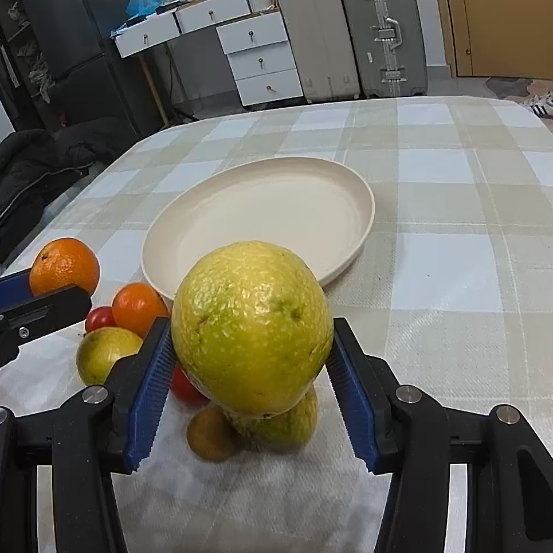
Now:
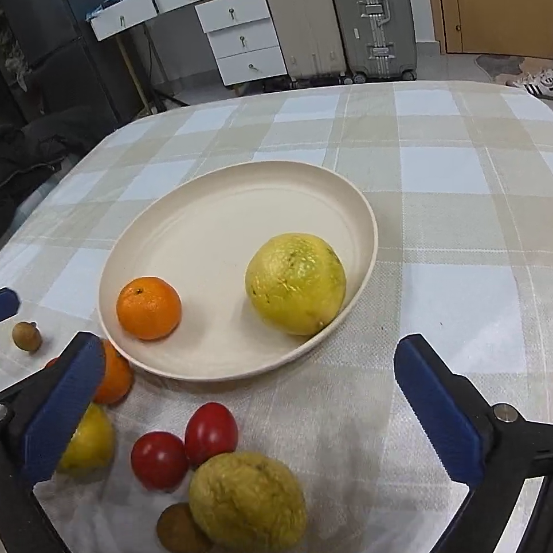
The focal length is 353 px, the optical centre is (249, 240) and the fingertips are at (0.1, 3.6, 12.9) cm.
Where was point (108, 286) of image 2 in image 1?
[149, 254]
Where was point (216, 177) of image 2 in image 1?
[242, 170]
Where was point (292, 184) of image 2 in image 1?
[307, 176]
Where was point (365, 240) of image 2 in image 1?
[365, 215]
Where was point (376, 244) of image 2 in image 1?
[373, 218]
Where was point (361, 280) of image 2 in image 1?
[361, 240]
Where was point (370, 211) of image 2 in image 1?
[370, 193]
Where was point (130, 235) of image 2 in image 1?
[166, 216]
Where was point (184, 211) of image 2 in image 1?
[215, 196]
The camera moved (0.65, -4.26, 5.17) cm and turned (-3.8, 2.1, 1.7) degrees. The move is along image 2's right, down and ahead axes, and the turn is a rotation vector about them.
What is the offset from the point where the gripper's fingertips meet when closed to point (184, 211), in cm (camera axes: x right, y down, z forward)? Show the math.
Match in image 1: (215, 196)
Lens distortion: small
Corrected for the turn = (215, 196) rotated by (3.8, -2.1, -1.7) degrees = (200, 173)
Shift in y = 173 - 211 = -38 px
Pixels from centre = 173 - 240 = -67 px
Depth = (focal length * move down - pixels from centre * move ahead) / shift = (353 * (-4.26) - (-67) * 5.17) / (-38) = (-1503.78 - (-346.39)) / (-38) = -1157.39 / (-38) = 30.5 cm
Right of the camera: about -5.7 cm
Down from the camera: about -2.6 cm
Offset = (right, down, depth) - fingertips = (-5.7, -2.6, 30.5) - (0.1, 3.6, 12.9) = (-5.8, -6.2, 17.6) cm
Between the fingers? no
